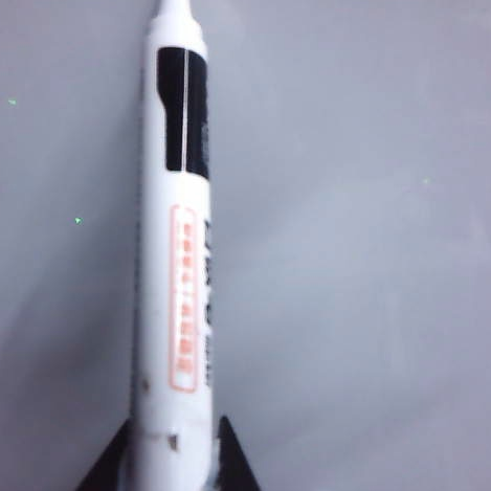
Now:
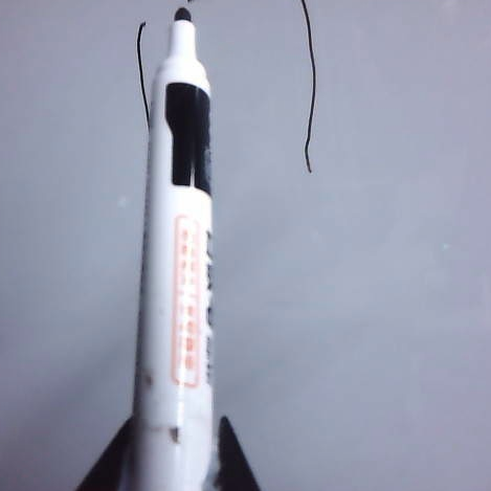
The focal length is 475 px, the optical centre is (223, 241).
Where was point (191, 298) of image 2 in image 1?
moved
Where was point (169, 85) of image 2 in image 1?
moved
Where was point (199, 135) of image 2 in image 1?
on the gripper
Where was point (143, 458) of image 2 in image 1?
on the gripper
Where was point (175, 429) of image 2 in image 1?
moved
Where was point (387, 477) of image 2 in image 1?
out of view
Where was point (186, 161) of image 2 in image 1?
moved
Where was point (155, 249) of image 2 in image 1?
moved
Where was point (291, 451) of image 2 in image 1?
out of view
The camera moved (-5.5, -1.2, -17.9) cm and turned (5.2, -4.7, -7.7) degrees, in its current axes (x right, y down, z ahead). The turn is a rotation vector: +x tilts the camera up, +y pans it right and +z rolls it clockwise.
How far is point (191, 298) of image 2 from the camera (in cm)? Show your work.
In image 1: it moved, so can't triangulate
Estimated depth ≈ 8.2 cm
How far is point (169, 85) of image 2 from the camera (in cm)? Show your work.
In image 1: it moved, so can't triangulate
Estimated depth ≈ 9.7 cm
